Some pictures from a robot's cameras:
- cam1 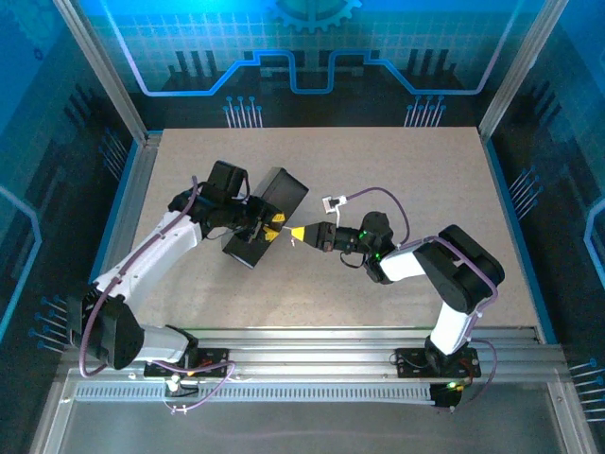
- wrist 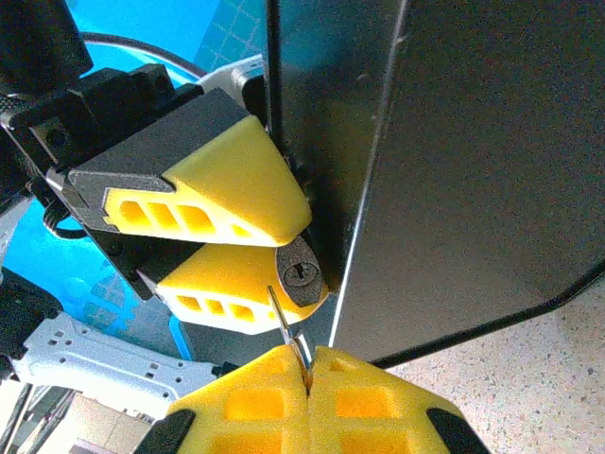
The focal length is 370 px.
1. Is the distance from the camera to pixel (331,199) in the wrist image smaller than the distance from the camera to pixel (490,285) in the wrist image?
yes
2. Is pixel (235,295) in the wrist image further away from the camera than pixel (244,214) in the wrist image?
yes
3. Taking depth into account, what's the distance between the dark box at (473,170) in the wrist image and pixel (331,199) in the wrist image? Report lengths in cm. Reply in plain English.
I'd say 3.8 centimetres.
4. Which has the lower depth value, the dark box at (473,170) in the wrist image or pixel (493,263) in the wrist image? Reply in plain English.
The dark box at (473,170) in the wrist image, it seems.
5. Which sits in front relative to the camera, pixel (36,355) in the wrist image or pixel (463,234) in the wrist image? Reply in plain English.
Going with pixel (463,234) in the wrist image.
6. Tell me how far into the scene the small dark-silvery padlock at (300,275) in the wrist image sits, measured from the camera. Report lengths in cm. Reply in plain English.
That's 11.5 centimetres.
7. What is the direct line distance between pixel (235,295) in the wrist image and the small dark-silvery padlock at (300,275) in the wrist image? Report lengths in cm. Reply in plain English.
They're about 2.8 centimetres apart.
